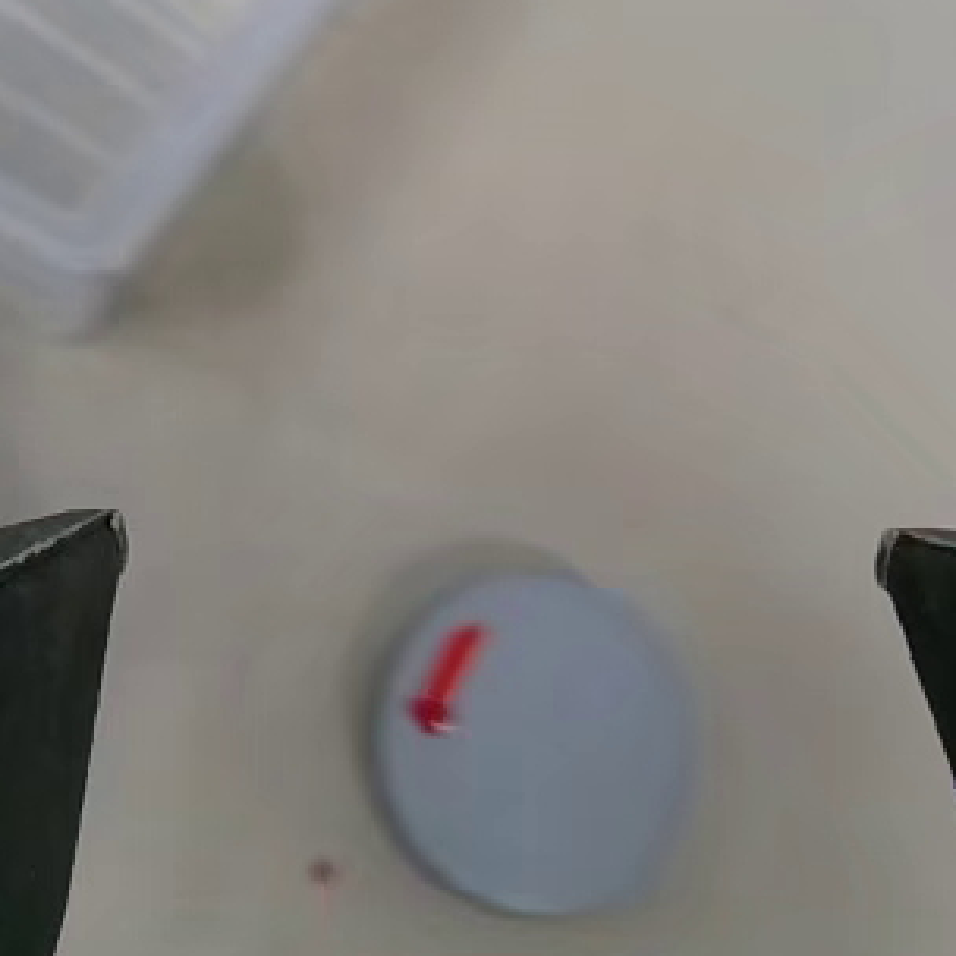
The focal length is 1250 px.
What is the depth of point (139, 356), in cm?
17.6
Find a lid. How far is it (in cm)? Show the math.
Pixel: (536, 737)
Opposite edges: (531, 567), (531, 916)
Apparent span = 916 - 567 = 349 px
Physical span ~ 4.7 cm
Depth = focal length * physical span / apparent span = 1250 * 4.7 / 349 = 16.8 cm
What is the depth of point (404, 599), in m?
0.177
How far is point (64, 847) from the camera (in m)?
0.089
